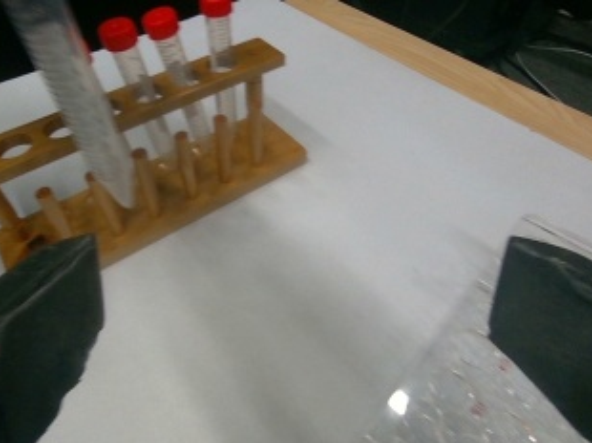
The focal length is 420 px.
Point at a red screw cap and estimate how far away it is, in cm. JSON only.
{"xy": [159, 20], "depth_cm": 24.7}
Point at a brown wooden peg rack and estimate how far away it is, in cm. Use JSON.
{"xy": [188, 182], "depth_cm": 30.0}
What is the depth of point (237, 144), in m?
0.351
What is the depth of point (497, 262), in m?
0.287
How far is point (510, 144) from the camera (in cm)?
36.4
